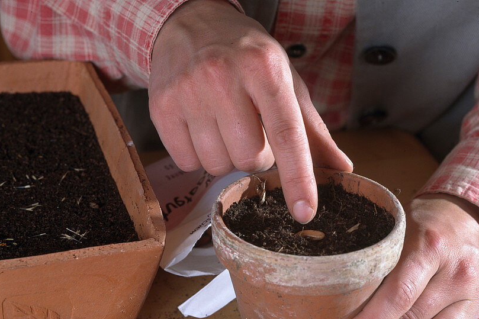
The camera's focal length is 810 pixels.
Along the viewing direction, how far away is the weathered clay pot at 302,284? I need it in centimeters. Leave out the unit. Answer: 43.2
How far away does the pot rim sit from the point where this was shot? I need it in centimeters. Leave out the unit. Answer: 42.4
Please compute the straight-line distance between the point at 321,29 and the white paper seed packet at 189,229. I need it in centimeters. Leave out the unit. Answer: 20.7
